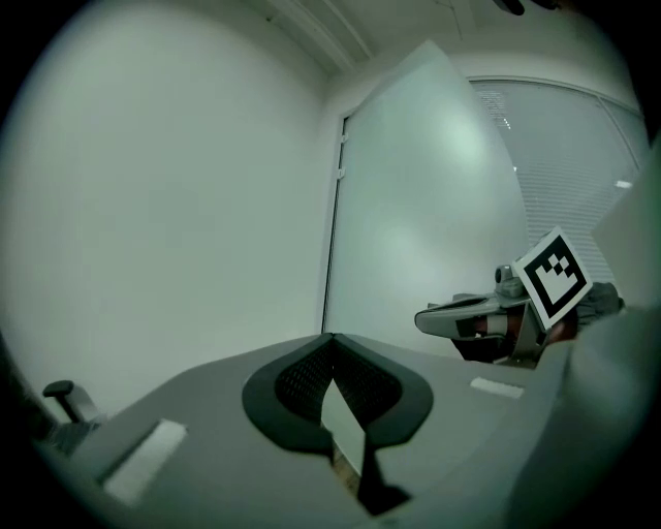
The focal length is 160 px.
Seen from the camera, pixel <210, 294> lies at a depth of 54.5 cm.
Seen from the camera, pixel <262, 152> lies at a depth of 68.3 cm.
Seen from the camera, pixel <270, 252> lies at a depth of 74.1 cm.
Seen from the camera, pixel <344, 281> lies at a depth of 84.8 cm.
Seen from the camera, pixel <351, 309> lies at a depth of 80.3 cm.
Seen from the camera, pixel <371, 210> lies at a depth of 80.3 cm.
